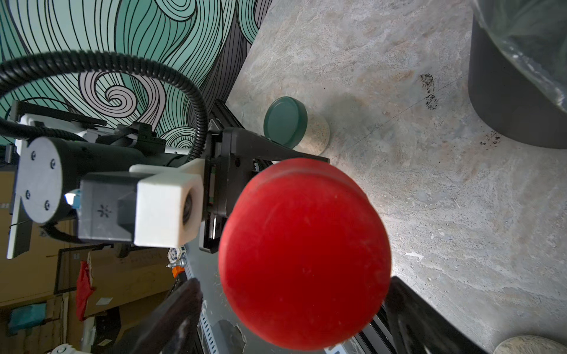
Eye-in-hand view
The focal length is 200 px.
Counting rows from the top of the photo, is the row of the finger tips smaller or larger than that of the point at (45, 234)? larger
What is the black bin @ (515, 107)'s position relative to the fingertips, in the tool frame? 208mm to the right; 58mm up; 129mm forward
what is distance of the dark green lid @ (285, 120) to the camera roughly 325mm
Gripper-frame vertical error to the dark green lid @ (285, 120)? 17mm up
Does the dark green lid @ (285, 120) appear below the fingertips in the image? no
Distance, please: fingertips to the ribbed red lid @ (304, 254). roughly 39mm
